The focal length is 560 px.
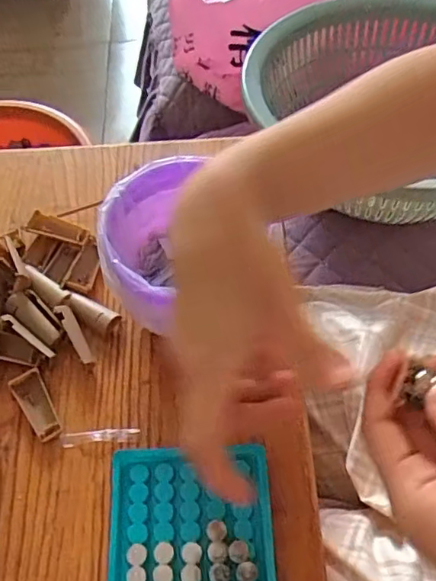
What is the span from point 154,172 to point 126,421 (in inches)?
6.63

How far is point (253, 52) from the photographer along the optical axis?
52.1 cm

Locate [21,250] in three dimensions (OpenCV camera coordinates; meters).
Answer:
(-0.156, -0.032, 0.441)

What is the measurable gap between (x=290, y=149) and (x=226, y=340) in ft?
0.31

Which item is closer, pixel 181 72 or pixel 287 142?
pixel 287 142

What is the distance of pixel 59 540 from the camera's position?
33.9cm

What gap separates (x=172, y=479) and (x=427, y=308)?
9.70 inches

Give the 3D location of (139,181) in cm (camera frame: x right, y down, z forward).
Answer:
(-5.2, -7.3, 37.2)

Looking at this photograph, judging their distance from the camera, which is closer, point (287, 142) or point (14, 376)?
point (287, 142)

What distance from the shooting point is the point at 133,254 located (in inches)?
16.27

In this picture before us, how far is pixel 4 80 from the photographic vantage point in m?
1.42

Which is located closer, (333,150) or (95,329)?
(333,150)

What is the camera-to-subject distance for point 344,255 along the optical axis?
546mm

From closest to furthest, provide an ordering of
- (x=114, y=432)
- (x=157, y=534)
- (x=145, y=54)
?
(x=157, y=534)
(x=114, y=432)
(x=145, y=54)

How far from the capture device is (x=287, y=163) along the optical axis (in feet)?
0.87

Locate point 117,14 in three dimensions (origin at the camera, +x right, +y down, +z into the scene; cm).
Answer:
(-28.1, -77.2, 155.6)

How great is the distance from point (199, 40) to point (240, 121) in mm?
110

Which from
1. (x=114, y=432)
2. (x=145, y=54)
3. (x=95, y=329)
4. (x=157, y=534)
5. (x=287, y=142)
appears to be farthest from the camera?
(x=145, y=54)

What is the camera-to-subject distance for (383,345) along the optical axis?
41.3 cm

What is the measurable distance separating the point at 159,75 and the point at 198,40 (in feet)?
0.41

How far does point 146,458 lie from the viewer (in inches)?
13.90

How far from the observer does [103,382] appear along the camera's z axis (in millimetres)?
390
